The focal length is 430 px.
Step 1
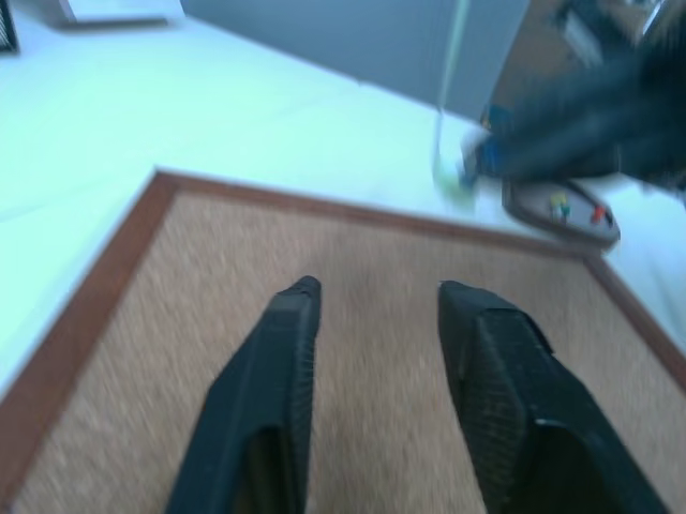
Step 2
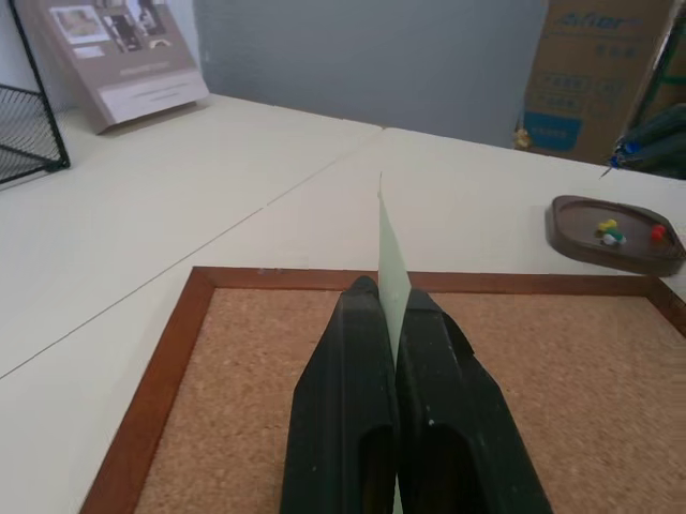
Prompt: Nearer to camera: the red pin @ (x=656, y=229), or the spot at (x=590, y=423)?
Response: the spot at (x=590, y=423)

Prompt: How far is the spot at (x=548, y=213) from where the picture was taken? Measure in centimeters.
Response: 36.2 cm

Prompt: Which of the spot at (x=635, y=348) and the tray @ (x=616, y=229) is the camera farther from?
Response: the tray @ (x=616, y=229)

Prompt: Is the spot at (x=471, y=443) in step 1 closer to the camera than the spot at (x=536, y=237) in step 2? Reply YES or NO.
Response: YES

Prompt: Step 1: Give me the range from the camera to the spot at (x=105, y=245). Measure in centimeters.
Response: 18.7 cm

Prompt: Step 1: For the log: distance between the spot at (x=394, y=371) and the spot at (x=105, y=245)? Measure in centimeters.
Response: 13.8 cm

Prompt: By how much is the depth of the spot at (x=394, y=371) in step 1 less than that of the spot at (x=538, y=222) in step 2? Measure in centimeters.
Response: 17.8 cm

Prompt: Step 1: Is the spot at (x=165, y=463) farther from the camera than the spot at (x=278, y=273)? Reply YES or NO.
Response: NO

